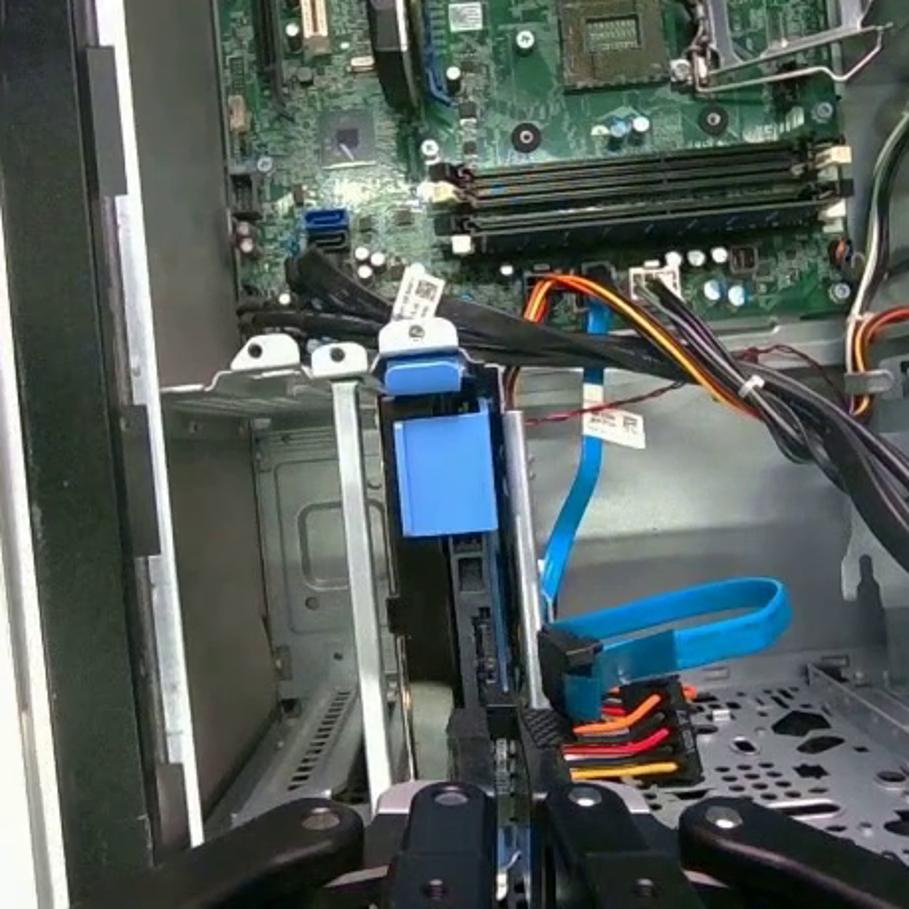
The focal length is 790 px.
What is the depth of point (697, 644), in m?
0.197
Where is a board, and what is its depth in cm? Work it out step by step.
Pixel: (324, 143)
Opposite edges: (227, 138), (775, 138)
Size in the image = 775 - 227 = 548 px
Real size ≈ 22.1 cm
Distance from the camera = focal length × real size / size in the image = 790 × 22.1 / 548 = 31.9 cm
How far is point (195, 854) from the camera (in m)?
0.095
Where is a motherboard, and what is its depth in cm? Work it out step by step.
Pixel: (483, 120)
Opposite edges: (227, 138), (838, 138)
Size in the image = 838 - 227 = 611 px
Real size ≈ 24.3 cm
Distance from the camera = focal length × real size / size in the image = 790 × 24.3 / 611 = 31.4 cm
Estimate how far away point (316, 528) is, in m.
0.333
